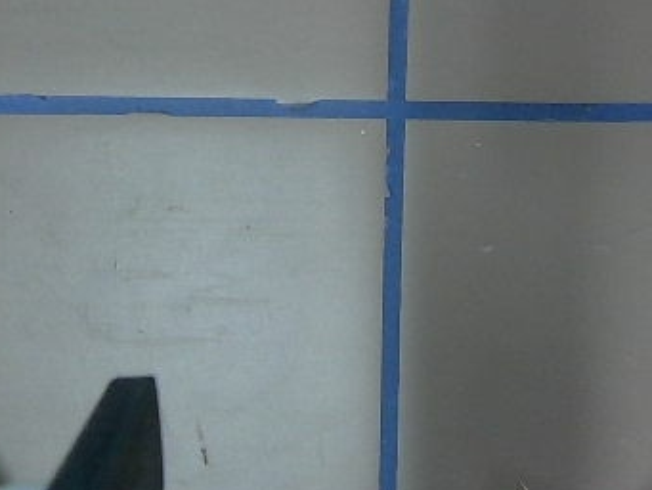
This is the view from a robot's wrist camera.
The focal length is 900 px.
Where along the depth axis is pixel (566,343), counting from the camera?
Approx. 484 mm.

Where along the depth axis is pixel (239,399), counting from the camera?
Approx. 505 mm.

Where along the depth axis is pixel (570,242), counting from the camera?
Approx. 474 mm.

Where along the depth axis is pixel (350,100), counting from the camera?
Approx. 468 mm.

